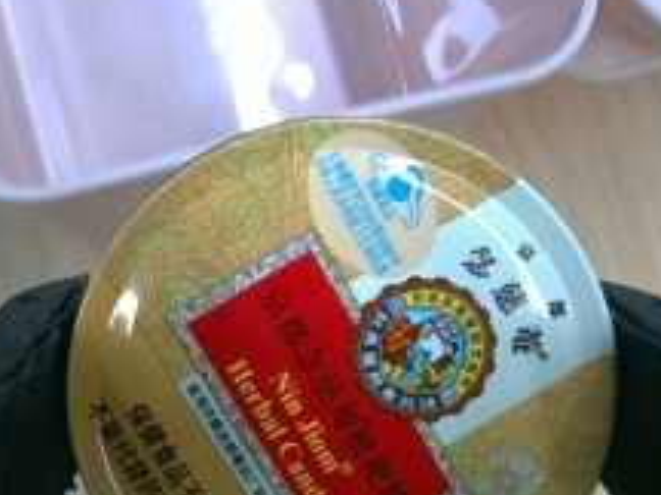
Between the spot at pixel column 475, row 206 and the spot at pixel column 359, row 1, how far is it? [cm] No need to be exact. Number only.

23

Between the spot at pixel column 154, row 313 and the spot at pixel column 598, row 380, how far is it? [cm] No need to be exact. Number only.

5

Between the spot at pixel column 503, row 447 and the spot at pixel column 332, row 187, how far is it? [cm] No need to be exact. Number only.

4

